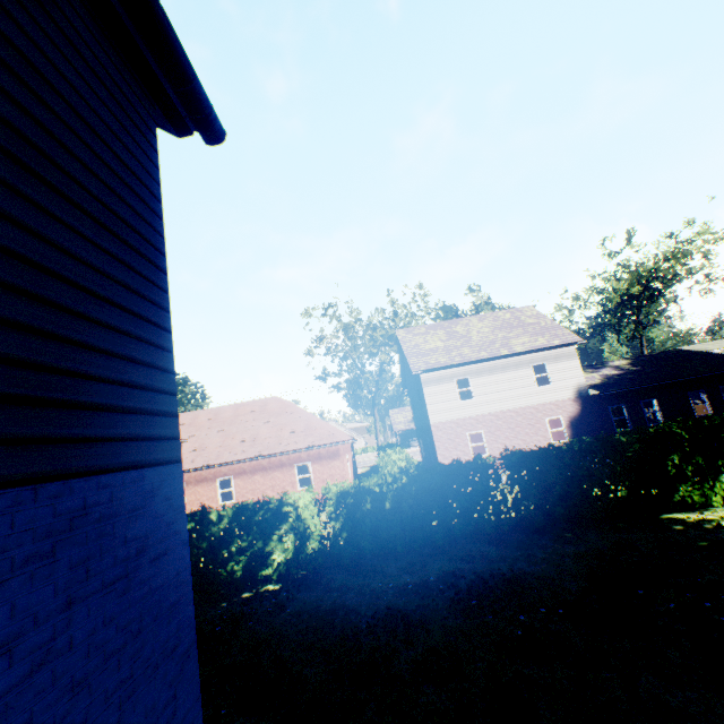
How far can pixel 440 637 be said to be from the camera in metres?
6.05

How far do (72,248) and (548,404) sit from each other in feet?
82.2

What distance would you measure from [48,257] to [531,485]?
11088 millimetres

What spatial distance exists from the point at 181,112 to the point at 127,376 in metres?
2.80

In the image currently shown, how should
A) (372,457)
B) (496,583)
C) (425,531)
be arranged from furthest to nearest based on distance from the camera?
1. (372,457)
2. (425,531)
3. (496,583)

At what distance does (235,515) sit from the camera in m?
9.92

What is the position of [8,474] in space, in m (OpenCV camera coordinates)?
(-1.40, 0.45, 1.43)

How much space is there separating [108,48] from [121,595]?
3.73 metres

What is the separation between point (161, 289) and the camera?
2842 mm

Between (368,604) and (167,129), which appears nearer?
(167,129)

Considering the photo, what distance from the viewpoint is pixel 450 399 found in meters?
23.2

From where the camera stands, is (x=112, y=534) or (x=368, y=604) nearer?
(x=112, y=534)

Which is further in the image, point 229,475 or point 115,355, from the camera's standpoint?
point 229,475

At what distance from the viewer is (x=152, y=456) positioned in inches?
92.3

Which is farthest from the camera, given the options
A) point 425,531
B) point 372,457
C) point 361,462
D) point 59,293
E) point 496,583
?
point 372,457

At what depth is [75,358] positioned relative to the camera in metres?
1.87

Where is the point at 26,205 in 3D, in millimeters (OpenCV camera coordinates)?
(-1619, -756, 1747)

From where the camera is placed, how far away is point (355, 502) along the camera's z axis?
1024cm

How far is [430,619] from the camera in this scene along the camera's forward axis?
6.67 m

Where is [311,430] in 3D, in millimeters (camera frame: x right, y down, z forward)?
(-3372, 4585, 24250)

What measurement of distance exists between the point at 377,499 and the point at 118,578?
29.6 ft

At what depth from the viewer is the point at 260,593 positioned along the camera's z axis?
31.0 ft

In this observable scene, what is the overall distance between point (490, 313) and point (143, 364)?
2970 centimetres
